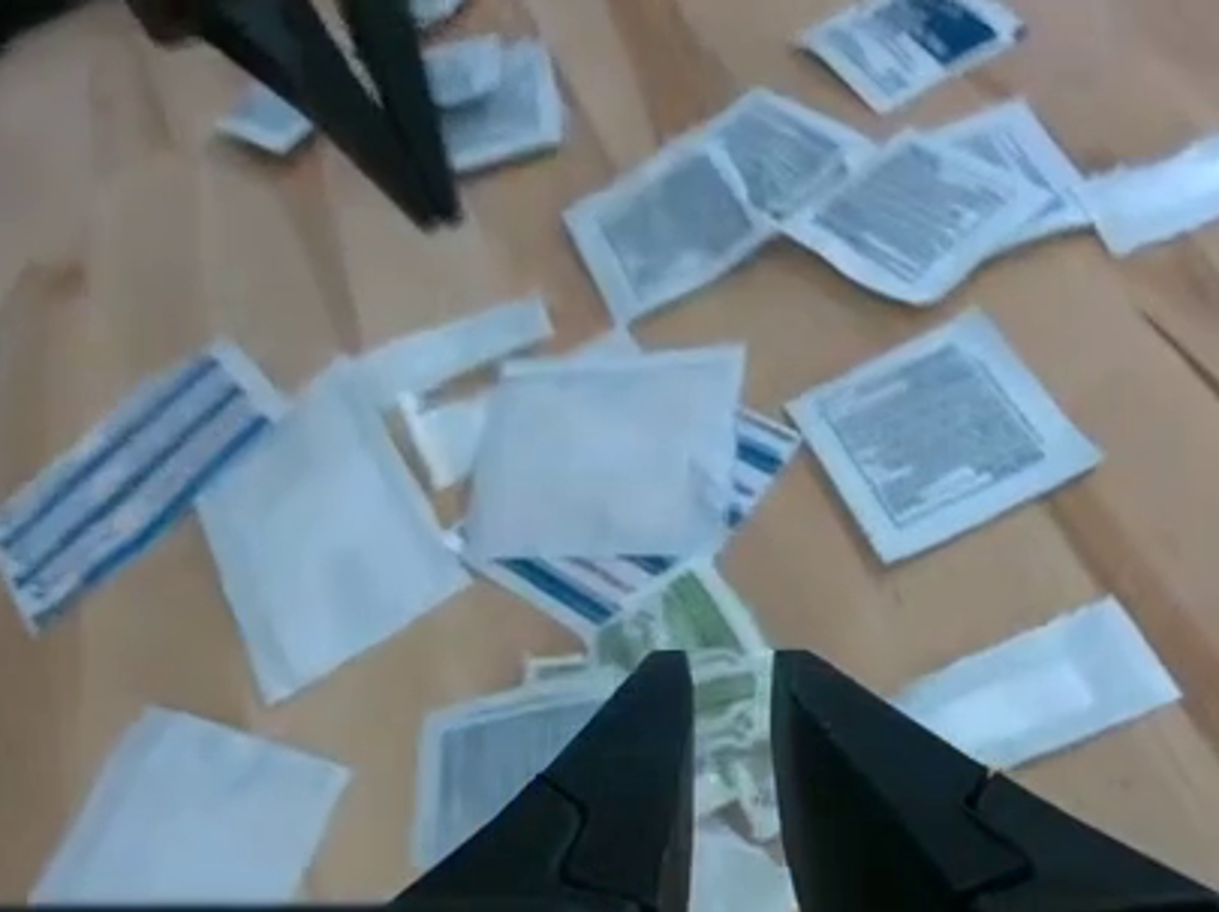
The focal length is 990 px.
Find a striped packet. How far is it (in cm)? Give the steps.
Position in the image: (109, 495)
Opposite edges: (6, 583), (256, 370)
Apparent size = sqrt((256 - 6)^2 + (583 - 370)^2) = 328 px
Real size ≈ 8.8 cm
Distance = focal length * real size / apparent size = 990 * 8.8 / 328 = 26.6 cm
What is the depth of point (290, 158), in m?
0.335
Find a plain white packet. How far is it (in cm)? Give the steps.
Position in the image: (1073, 678)
Opposite edges: (1014, 640), (1060, 748)
Apparent size = sqrt((1060 - 1014)^2 + (748 - 640)^2) = 117 px
Real size ≈ 2.1 cm
Distance = focal length * real size / apparent size = 990 * 2.1 / 117 = 17.8 cm
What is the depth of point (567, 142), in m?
0.299
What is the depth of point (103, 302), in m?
0.321
